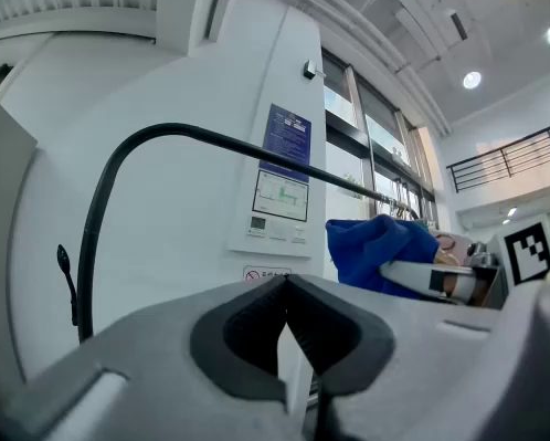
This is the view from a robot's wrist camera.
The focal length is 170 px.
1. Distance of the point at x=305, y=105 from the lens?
97.8 cm
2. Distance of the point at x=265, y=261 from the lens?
77.7 cm
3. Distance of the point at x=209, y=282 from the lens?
66.8 cm
